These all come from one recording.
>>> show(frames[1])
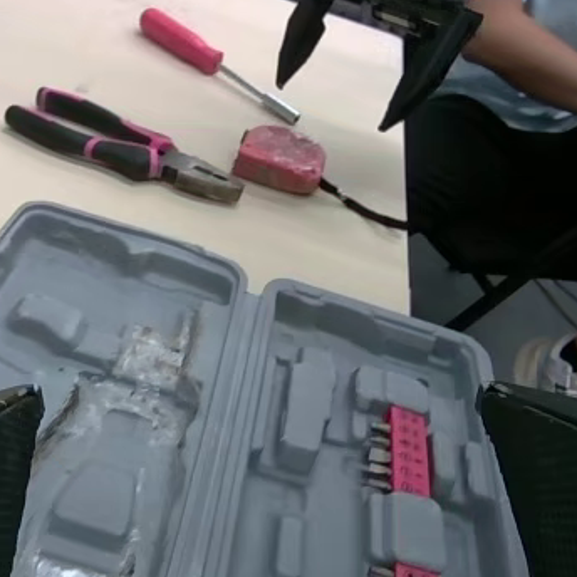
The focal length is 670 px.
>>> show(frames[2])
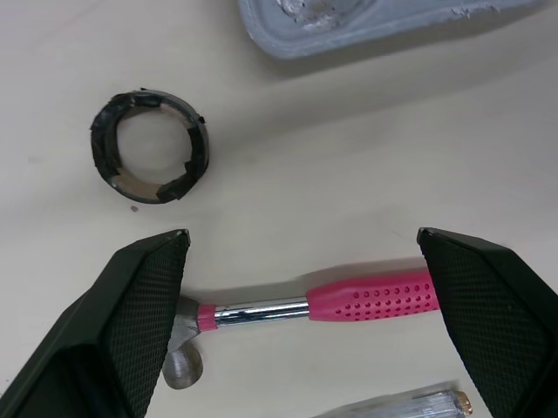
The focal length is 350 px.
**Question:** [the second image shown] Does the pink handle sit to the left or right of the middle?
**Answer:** Right.

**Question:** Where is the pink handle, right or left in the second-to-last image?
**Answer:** Left.

